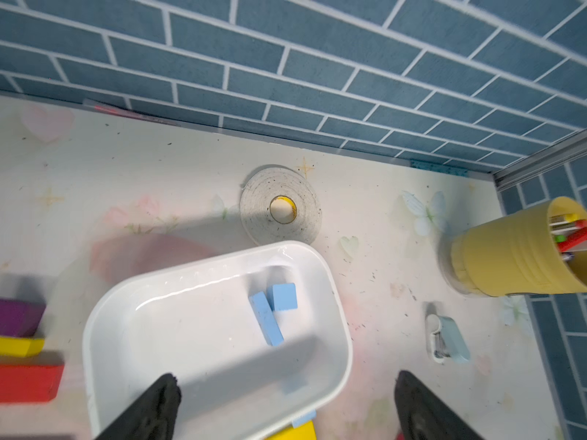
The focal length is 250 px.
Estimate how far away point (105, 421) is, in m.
0.207
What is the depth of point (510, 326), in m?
0.458
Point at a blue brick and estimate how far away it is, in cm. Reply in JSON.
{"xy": [279, 19], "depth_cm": 24.3}
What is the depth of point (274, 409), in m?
0.254
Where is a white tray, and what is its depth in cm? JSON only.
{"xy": [174, 321], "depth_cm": 28.0}
